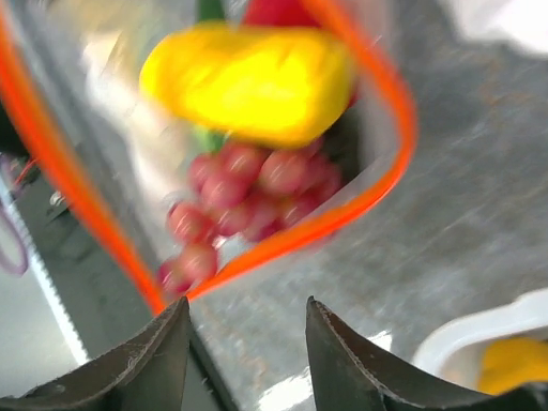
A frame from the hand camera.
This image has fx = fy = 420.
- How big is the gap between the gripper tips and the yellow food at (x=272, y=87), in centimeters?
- 8.2 cm, roughly.
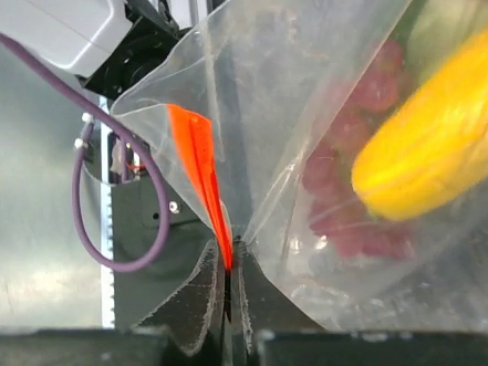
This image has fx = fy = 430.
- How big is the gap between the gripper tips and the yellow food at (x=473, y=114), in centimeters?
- 12.5 cm, roughly.
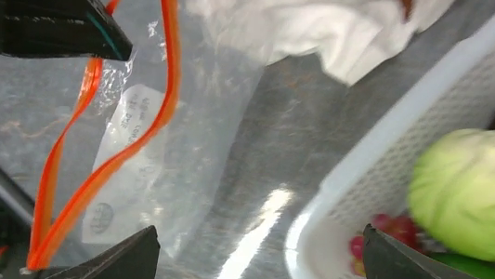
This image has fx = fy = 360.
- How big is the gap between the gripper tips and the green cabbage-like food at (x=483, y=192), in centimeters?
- 16.5 cm, roughly.
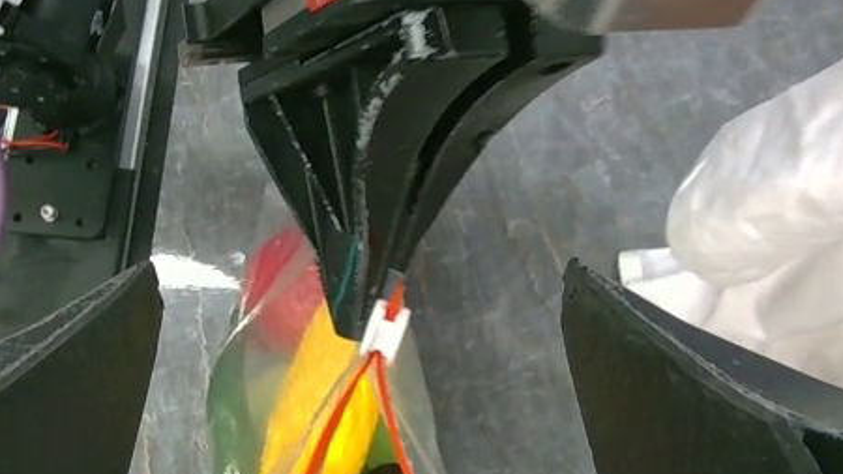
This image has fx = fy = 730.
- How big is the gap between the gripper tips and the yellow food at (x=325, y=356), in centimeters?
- 20.2 cm, roughly.
